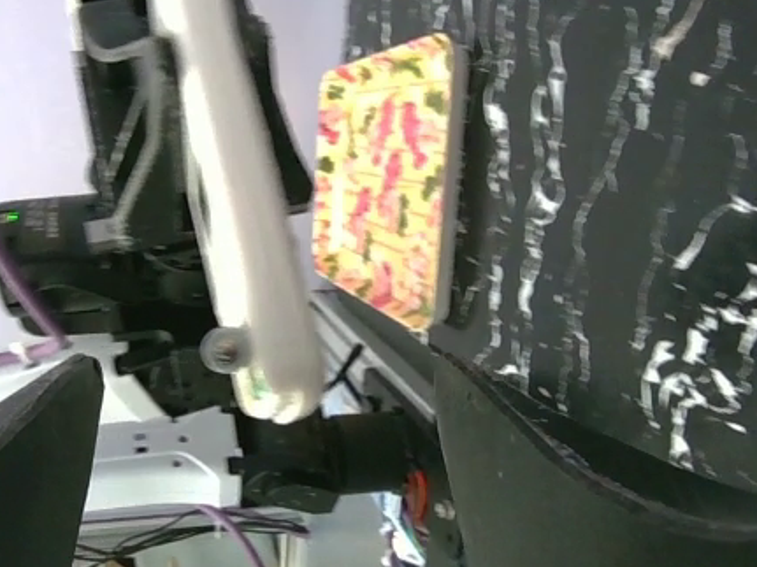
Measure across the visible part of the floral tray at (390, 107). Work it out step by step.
Actual size ≈ 21.8 cm
Edge pixels: (380, 309), (395, 48)
Size in the image = √((395 − 380)² + (309 − 48)²) = 261 px
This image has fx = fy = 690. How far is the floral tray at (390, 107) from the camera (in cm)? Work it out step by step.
Depth = focal length × actual size / size in the image = 690 × 21.8 / 261 = 57.6 cm
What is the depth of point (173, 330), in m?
0.35
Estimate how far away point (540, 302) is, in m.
0.39
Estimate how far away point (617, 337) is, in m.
0.33
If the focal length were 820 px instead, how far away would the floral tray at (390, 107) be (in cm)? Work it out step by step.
Depth = focal length × actual size / size in the image = 820 × 21.8 / 261 = 68.5 cm
